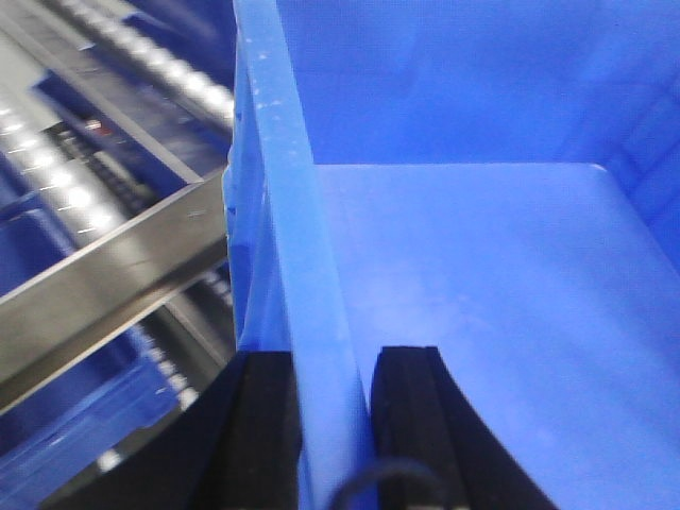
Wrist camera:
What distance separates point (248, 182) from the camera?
~10.2 inches
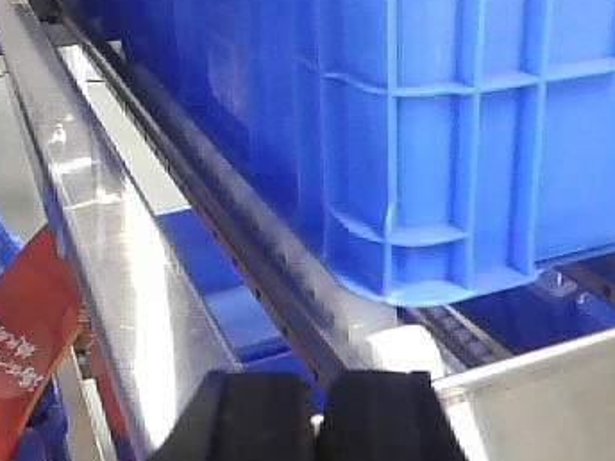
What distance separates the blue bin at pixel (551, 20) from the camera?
~11.8 inches
